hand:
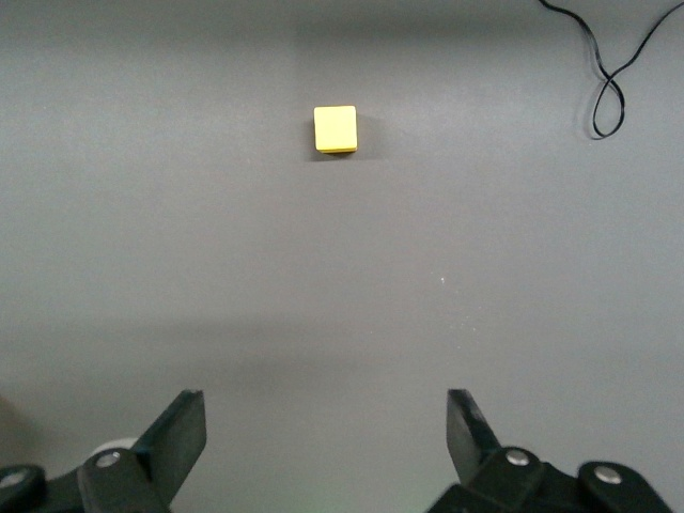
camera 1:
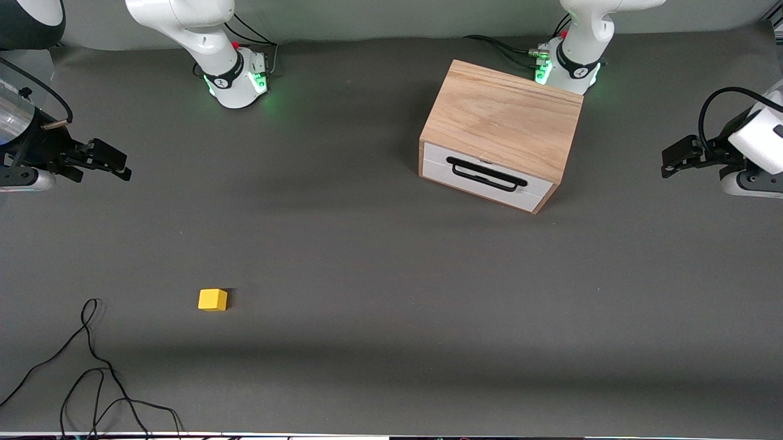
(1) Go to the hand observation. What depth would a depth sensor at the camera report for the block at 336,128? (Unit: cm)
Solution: It's roughly 49.6 centimeters from the lens.
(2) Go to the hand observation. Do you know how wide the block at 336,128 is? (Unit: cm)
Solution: I'd say 5.3 centimeters.
